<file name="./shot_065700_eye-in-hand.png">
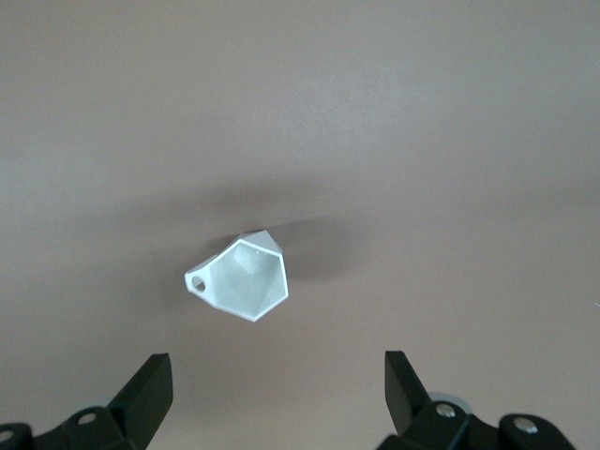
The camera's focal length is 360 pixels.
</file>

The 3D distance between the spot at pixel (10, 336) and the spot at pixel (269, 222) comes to thirty-eight centimetres.
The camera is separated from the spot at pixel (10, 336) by forty-eight centimetres.
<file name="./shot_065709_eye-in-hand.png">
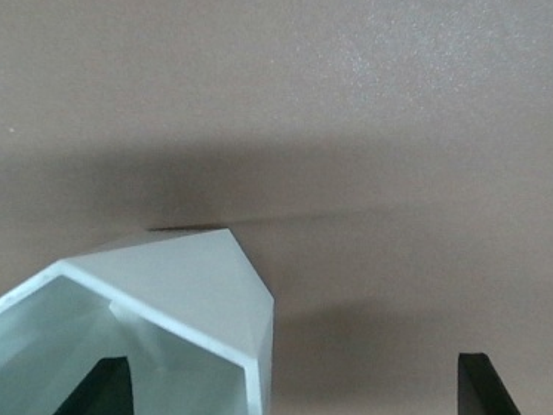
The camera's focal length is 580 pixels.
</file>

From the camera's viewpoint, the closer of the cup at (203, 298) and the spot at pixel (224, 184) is the cup at (203, 298).
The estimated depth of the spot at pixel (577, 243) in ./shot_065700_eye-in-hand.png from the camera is forty-seven centimetres.
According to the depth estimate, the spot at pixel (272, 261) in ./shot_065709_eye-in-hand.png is twenty-two centimetres from the camera.
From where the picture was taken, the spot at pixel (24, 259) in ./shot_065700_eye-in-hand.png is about forty-six centimetres away.
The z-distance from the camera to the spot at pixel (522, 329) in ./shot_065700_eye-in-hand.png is forty-nine centimetres.
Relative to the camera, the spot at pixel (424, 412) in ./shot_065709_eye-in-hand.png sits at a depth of twenty-two centimetres.
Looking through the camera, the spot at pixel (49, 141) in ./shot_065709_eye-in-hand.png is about twenty-two centimetres away.
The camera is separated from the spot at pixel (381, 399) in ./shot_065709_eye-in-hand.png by twenty-two centimetres.
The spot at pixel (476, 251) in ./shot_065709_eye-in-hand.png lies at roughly twenty-one centimetres from the camera.
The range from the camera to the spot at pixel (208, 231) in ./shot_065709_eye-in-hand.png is twenty-one centimetres.
